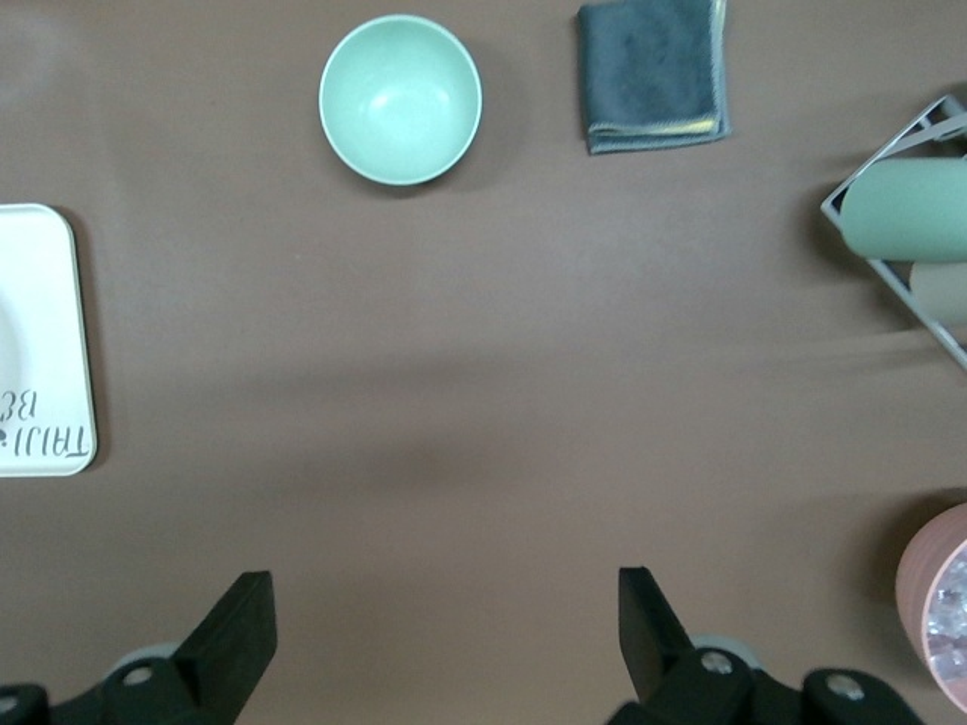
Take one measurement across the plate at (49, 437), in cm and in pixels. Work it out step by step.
Real span ≈ 26.5 cm
Edge pixels: (48, 207), (48, 475)
Span in the image = 475 - 207 = 268 px
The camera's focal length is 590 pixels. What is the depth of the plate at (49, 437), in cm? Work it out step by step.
Depth = focal length × real span / span in the image = 590 × 26.5 / 268 = 58.3 cm
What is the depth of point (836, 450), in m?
0.540
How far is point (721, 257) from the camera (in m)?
0.527
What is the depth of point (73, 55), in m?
0.541
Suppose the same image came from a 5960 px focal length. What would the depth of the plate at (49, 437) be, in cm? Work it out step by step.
Depth = focal length × real span / span in the image = 5960 × 26.5 / 268 = 589.3 cm
